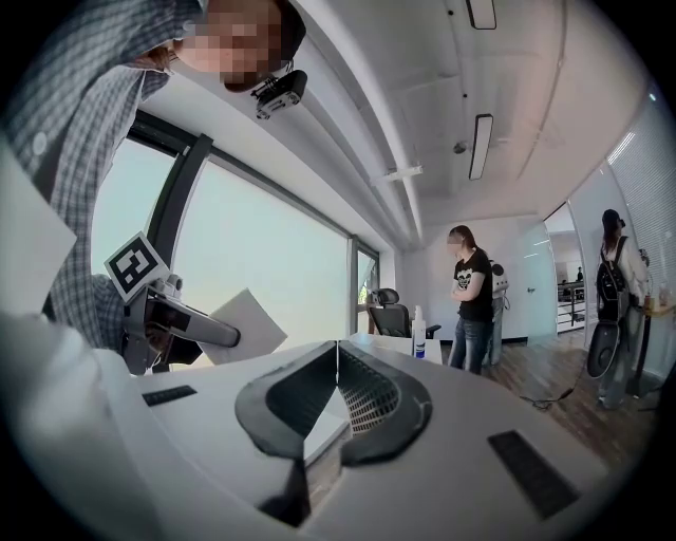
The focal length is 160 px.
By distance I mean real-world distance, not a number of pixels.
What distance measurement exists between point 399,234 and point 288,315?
2.109 metres

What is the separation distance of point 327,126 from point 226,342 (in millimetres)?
1249

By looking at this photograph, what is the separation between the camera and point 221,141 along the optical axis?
609 mm

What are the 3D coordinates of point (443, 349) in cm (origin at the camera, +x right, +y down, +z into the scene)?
(191.7, 151.8, 248.2)

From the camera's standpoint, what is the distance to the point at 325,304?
154.7 centimetres

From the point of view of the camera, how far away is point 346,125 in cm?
75.5

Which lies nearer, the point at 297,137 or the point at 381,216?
the point at 297,137

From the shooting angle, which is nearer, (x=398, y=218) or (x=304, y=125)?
(x=304, y=125)

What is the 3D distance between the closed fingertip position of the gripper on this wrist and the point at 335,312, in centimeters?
160.7

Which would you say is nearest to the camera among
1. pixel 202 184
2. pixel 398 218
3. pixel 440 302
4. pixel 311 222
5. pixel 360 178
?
pixel 202 184

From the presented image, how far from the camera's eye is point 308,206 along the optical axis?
1330 millimetres

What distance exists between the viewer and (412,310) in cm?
318.1

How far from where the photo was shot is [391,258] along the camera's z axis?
259.4cm

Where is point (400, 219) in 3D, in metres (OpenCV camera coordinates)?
(0.793, -0.623, 1.956)

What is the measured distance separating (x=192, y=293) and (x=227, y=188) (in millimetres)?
648

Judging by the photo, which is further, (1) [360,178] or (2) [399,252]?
(2) [399,252]

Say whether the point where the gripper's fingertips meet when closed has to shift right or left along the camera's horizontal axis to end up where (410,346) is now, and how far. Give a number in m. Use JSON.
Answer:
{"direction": "right", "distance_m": 0.435}

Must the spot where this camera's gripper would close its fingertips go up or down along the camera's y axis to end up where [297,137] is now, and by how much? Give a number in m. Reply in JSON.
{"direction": "up", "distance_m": 0.835}

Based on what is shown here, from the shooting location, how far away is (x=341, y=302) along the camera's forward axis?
1775mm

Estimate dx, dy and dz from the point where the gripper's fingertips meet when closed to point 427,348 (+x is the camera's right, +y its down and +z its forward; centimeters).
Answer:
(51.0, 41.1, 69.2)

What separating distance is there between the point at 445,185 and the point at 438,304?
2555 millimetres

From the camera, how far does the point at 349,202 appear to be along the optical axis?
129.0 centimetres

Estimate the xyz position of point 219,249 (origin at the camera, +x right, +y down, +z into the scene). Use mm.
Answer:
(-687, -100, 789)

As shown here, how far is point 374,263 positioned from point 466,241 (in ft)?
5.488

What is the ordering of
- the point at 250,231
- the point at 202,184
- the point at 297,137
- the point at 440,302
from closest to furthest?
the point at 202,184
the point at 297,137
the point at 250,231
the point at 440,302

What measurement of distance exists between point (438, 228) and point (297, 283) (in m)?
3.337

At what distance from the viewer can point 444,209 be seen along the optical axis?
3.178 meters
